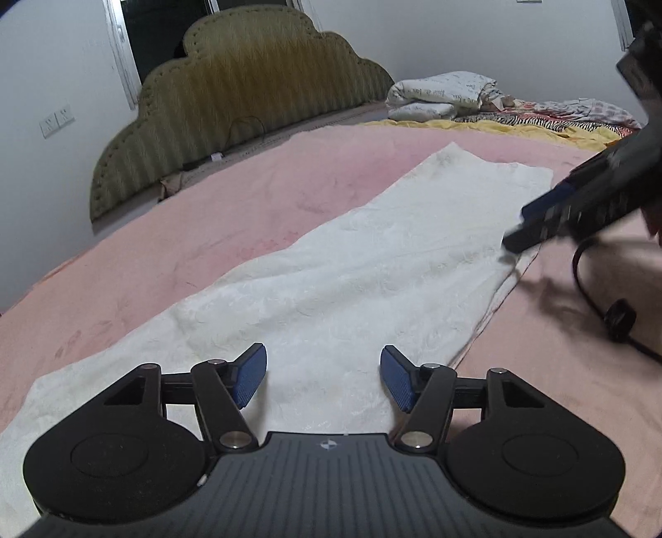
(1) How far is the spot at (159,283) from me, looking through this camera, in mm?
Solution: 289 mm
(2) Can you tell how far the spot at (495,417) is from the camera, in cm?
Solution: 6.3 cm
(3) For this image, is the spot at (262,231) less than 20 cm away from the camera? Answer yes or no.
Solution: no
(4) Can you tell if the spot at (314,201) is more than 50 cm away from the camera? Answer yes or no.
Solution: no
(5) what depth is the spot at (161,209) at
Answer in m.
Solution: 0.565 m
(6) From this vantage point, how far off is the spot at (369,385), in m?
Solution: 0.145 m
